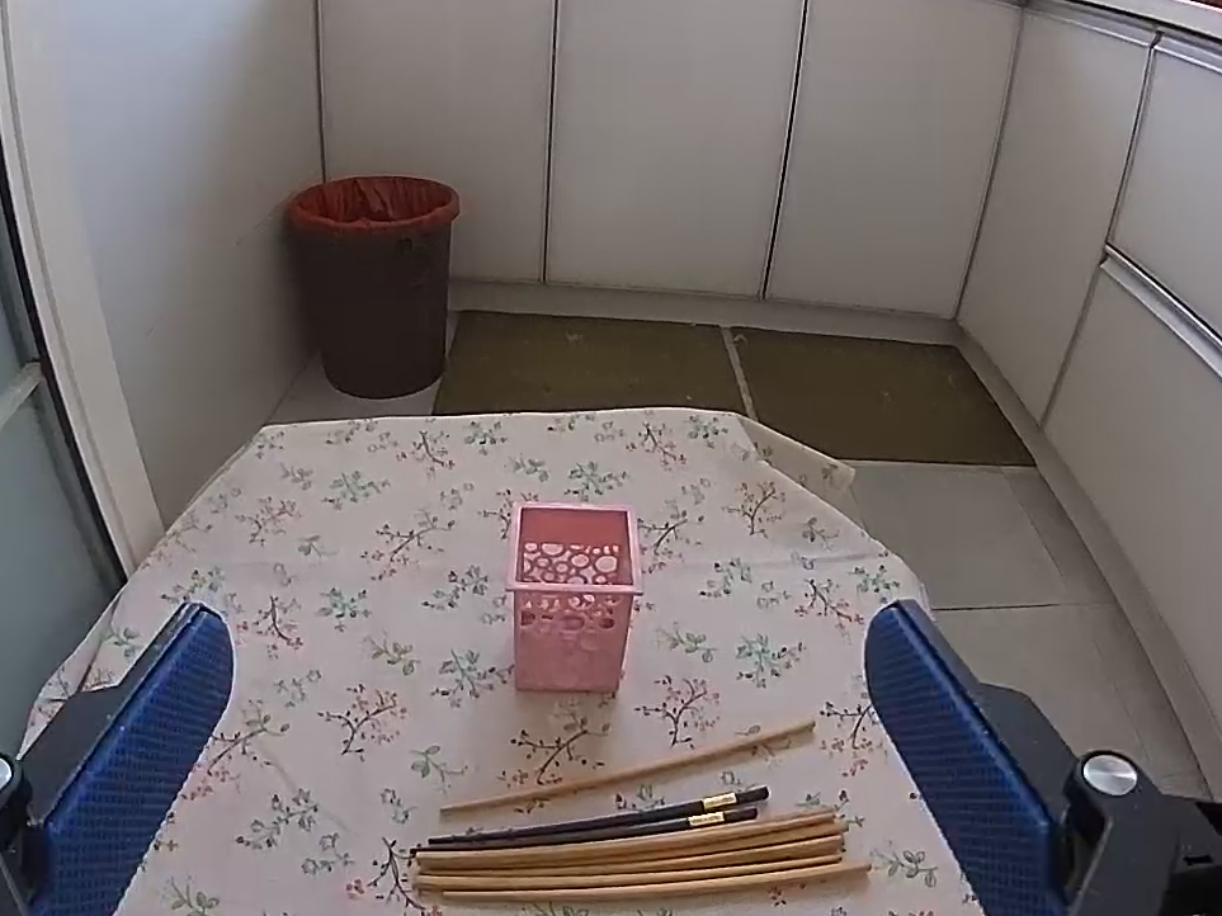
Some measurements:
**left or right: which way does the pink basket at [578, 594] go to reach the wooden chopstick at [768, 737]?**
right

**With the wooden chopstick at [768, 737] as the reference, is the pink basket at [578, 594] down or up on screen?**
up

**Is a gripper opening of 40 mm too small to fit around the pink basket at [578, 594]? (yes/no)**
Yes

